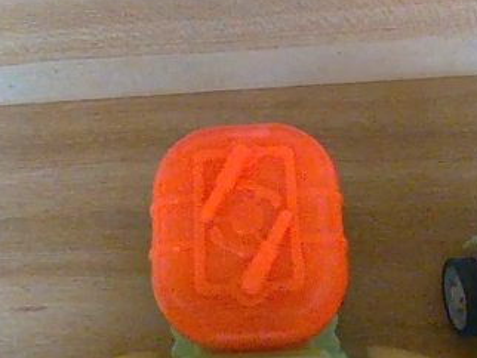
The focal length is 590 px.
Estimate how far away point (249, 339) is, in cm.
7.1
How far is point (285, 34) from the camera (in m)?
0.126
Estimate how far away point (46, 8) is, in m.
0.133
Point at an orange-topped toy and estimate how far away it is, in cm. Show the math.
Location: (251, 247)
Opposite edges: (242, 125), (253, 350)
Size in pixels = sqrt((253 - 242)^2 + (350 - 125)^2) = 225 px
Real size ≈ 3.0 cm
Depth = focal length * real size / size in pixels = 590 * 3.0 / 225 = 7.9 cm
